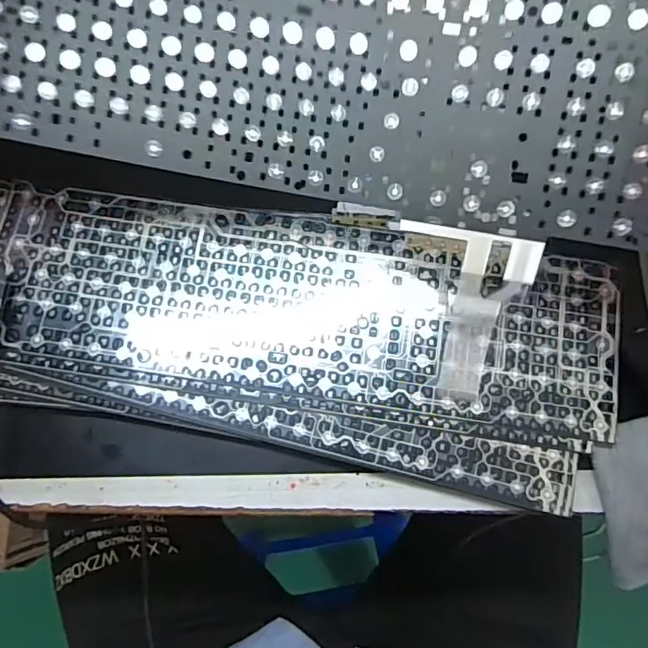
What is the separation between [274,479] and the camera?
1.082 feet

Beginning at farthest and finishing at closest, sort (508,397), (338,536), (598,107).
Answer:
(338,536) → (508,397) → (598,107)

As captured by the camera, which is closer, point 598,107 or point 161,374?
point 598,107

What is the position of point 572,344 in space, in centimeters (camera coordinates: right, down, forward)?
(16.5, 1.3, 33.7)

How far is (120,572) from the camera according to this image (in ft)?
1.820

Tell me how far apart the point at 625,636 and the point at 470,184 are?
53.05 inches

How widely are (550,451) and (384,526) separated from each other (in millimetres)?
728

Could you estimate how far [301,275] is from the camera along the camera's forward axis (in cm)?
34.6

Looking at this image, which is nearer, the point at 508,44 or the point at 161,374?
the point at 508,44

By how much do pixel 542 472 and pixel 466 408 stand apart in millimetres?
62

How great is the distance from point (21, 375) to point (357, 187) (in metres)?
0.247

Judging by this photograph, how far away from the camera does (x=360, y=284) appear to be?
344 mm

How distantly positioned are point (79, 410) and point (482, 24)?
0.334 m

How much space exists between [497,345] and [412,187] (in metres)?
0.119

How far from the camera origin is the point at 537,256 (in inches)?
11.35

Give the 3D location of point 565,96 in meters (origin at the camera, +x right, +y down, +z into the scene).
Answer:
(0.128, -0.120, 0.271)

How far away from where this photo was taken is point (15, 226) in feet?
1.164

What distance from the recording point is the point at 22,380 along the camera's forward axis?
334mm

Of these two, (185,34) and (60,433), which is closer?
(185,34)

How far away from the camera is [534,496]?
12.44 inches

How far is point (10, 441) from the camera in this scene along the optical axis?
36.7 centimetres

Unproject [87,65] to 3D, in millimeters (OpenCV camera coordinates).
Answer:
(-132, -144, 289)

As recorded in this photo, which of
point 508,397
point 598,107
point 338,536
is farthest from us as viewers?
point 338,536
